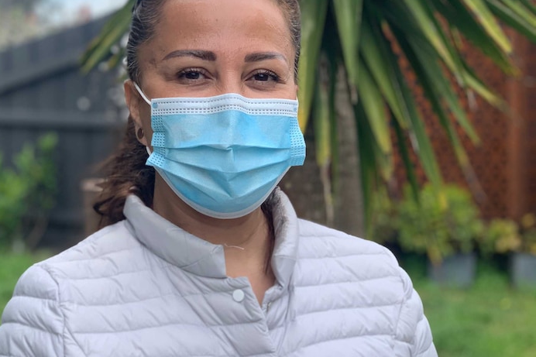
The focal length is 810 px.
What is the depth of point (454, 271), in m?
6.219
